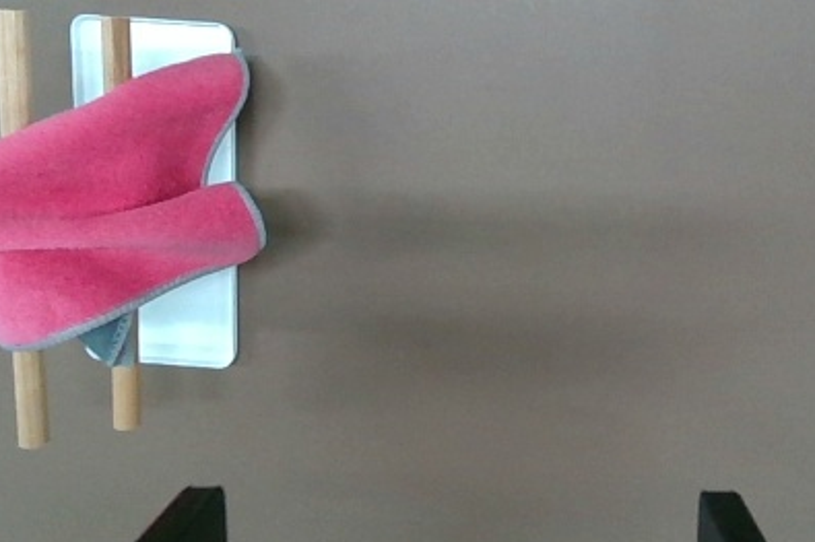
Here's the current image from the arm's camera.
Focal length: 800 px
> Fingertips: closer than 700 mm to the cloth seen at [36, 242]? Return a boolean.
true
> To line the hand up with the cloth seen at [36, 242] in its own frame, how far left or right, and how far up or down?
229 mm left, then 23 mm up
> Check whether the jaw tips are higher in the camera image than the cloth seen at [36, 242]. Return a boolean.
false
